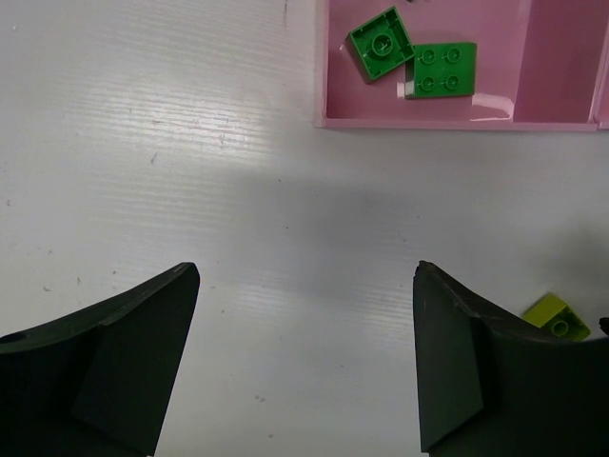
**Question:** I want to know how far pixel (364, 57) is from the camera.
A. 49.2 cm
B. 24.1 cm
**Answer:** B.

**Question:** From the camera, how far is pixel (469, 105)?
A. 26.2 cm
B. 45.4 cm
C. 15.1 cm
**Answer:** A.

**Question:** 10 cm — is pixel (283, 358) closer than that to the camera?
A. No
B. Yes
**Answer:** A.

**Question:** Along the camera's depth axis, how much farther is pixel (305, 106) than pixel (514, 402)?
A. 7.5 cm
B. 19.5 cm
C. 12.1 cm
**Answer:** B.

**Question:** What is the distance between the camera and pixel (321, 142)?
A. 26.6 cm
B. 56.5 cm
C. 12.5 cm
D. 119.8 cm
**Answer:** A.

